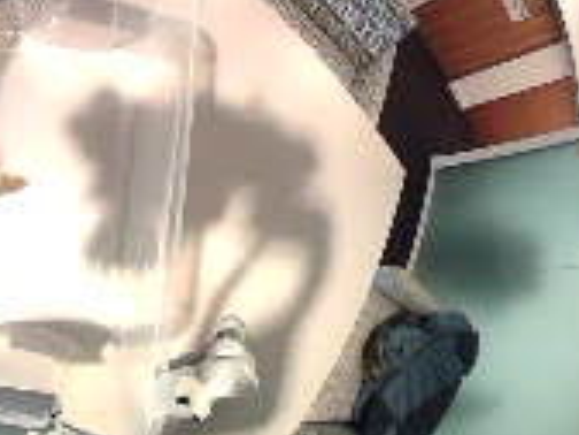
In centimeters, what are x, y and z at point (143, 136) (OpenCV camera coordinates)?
(-15.3, -8.5, 23.4)

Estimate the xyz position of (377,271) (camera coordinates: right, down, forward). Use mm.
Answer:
(389, 236, 1141)

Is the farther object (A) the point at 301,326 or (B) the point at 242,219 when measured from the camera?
(A) the point at 301,326

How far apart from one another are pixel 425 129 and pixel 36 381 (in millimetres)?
3439

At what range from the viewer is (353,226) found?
1.883 feet

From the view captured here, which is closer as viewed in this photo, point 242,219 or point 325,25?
point 242,219

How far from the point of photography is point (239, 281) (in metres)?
0.395

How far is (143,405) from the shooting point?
177mm

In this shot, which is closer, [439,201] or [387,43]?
[387,43]

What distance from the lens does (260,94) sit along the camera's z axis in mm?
425

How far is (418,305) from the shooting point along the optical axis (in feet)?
4.037

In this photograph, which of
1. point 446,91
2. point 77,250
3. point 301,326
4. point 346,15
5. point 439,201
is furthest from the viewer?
point 446,91

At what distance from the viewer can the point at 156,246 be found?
0.573 feet

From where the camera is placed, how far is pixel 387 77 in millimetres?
1088

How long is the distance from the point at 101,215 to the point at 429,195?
2908 millimetres

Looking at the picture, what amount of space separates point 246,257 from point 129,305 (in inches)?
8.02

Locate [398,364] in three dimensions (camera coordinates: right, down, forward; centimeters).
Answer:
(52.7, 67.4, 110.9)

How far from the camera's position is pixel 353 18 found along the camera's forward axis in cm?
104.2

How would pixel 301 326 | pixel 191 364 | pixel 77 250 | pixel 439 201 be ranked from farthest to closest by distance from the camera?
pixel 439 201 → pixel 301 326 → pixel 191 364 → pixel 77 250

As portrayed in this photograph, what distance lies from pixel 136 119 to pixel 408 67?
3.459 metres

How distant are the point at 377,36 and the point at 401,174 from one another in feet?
2.762

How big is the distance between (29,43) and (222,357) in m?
0.505

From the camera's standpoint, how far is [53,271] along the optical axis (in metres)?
0.220
